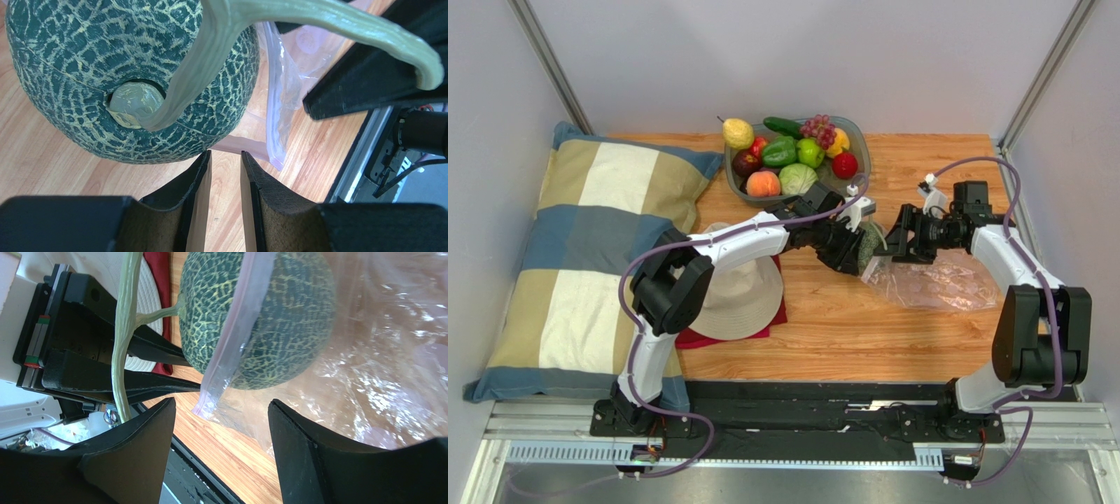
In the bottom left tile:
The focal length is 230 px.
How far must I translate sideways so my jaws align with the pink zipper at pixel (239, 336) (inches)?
0.4 to the right
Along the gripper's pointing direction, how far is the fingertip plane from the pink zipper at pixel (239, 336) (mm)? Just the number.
15
